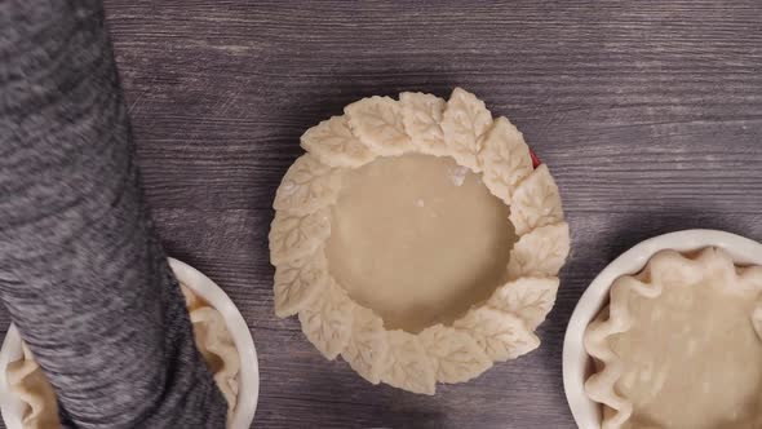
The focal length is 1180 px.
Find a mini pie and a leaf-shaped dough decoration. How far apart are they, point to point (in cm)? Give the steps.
Mini pie: at (417, 240), depth ≈ 57.8 cm
Leaf-shaped dough decoration: at (504, 159), depth ≈ 55.5 cm
Offset across the image ≈ 5.6 cm
Depth offset = 57.8 - 55.5 = 2.3 cm
Total distance = √(offset across the image² + depth offset²) = √(5.6² + 2.3²) = 6.1 cm
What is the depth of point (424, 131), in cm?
55.5
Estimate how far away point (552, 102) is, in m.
0.598
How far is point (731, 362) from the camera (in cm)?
57.5
